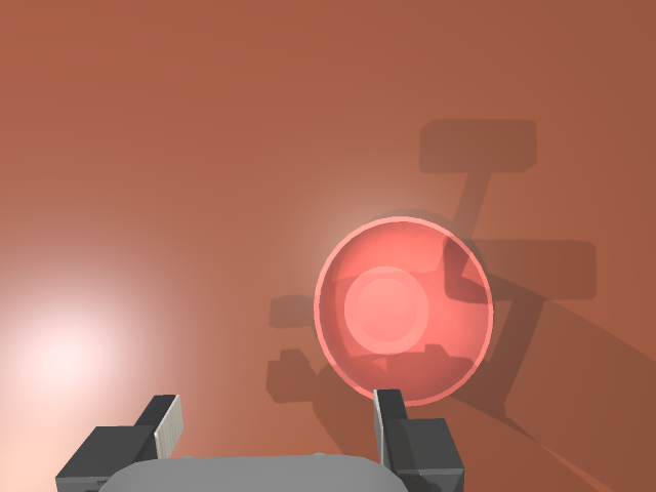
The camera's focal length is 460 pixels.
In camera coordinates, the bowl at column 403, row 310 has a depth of 31.1 cm.
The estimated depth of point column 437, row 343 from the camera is 30.3 cm.
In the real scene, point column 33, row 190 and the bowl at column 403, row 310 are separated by 24.8 cm, point to point.
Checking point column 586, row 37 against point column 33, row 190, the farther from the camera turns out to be point column 586, row 37.
